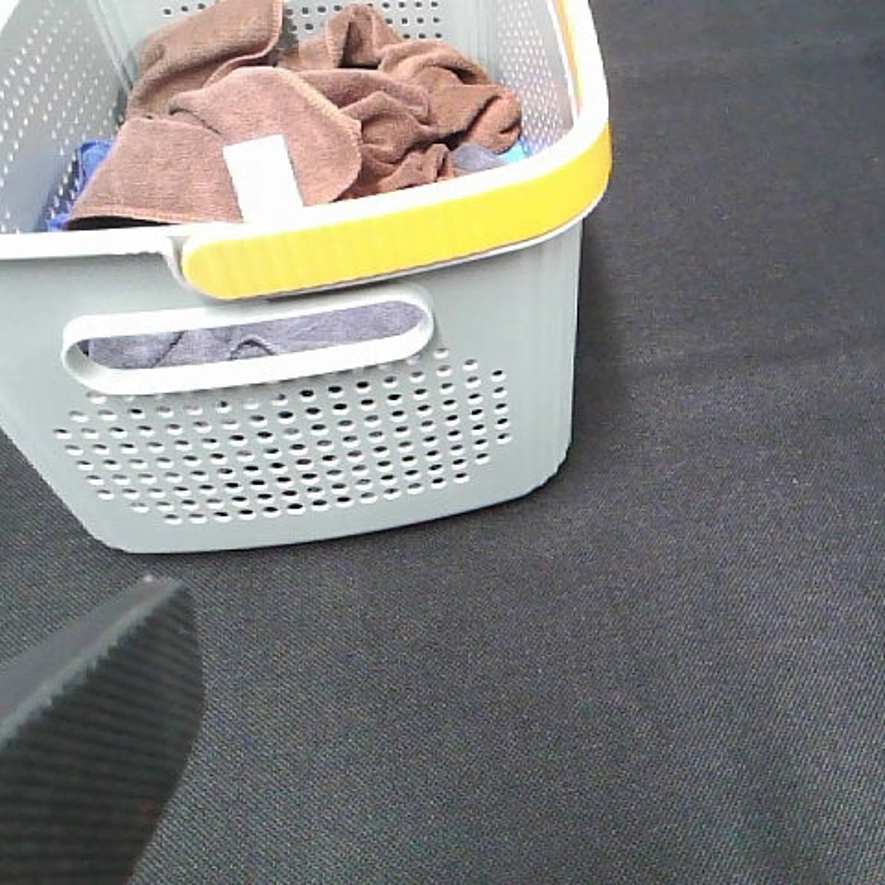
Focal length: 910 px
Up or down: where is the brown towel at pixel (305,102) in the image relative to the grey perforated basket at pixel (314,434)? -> up
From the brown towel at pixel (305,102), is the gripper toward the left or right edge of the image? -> right
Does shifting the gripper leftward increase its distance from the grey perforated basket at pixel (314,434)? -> no
